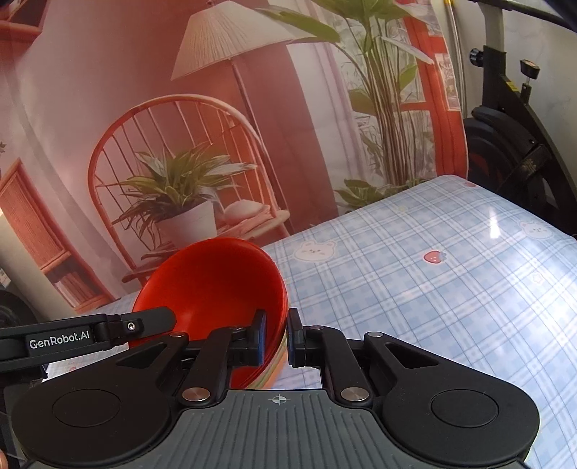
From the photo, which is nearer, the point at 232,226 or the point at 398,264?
the point at 398,264

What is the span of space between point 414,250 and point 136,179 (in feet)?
1.783

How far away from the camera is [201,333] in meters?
0.184

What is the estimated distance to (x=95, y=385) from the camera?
0.052 metres

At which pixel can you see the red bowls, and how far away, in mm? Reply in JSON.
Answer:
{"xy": [216, 284], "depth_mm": 189}

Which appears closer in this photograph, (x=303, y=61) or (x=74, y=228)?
(x=303, y=61)

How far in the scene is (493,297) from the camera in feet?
0.741

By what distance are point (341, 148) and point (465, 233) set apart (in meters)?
0.334

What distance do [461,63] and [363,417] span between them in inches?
46.27

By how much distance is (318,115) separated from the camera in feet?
1.651

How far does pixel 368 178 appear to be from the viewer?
0.599m

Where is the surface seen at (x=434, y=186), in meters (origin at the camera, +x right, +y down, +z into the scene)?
(0.296, -0.123, 0.432)

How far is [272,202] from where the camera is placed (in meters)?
0.607

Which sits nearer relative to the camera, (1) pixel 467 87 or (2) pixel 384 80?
(2) pixel 384 80

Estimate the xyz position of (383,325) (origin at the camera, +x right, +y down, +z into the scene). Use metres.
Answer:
(0.116, 0.079, 0.266)

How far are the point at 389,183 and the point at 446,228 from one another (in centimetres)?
30.7

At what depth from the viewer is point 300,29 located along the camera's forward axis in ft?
1.280

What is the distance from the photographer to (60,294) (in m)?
0.646
